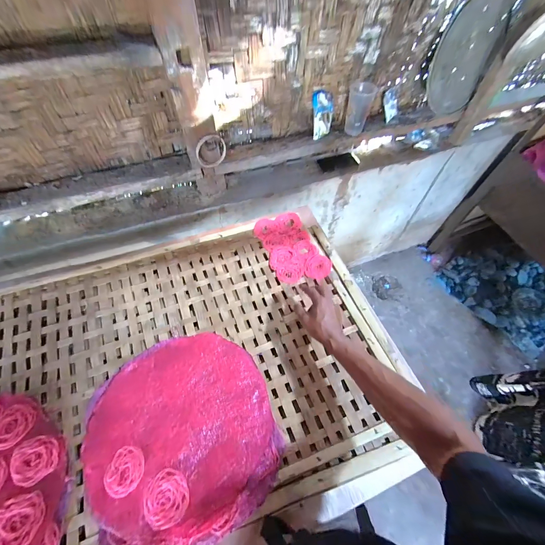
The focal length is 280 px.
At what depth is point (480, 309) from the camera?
4.624 feet

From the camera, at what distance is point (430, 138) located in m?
1.036

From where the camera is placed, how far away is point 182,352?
60.7cm

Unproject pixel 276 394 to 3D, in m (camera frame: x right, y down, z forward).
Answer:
(0.008, 0.262, 0.592)

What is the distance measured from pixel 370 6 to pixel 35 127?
0.844 meters

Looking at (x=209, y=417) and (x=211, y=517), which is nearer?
(x=211, y=517)

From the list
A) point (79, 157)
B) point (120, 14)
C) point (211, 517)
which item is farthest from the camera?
point (79, 157)

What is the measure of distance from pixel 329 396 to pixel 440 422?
0.258 m

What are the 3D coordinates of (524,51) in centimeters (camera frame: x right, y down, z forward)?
(70.9, -62.2, 77.5)

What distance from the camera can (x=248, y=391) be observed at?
581 mm

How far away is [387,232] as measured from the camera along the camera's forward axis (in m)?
1.462

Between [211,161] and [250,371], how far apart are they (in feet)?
1.868

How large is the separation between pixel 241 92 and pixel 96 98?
347 millimetres

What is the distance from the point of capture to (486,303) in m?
1.469

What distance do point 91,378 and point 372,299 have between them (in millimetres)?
1328

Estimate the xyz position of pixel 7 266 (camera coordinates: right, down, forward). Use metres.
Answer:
(-0.722, -0.017, 0.750)

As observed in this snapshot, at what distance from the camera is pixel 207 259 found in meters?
0.762

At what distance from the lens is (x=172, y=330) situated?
657 millimetres

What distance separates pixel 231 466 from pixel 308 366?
242mm

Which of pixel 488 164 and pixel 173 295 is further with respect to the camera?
pixel 488 164

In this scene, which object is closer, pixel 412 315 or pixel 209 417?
pixel 209 417

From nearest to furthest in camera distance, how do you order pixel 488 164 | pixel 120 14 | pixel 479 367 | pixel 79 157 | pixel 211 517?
pixel 211 517, pixel 120 14, pixel 79 157, pixel 488 164, pixel 479 367

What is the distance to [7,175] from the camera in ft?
2.248
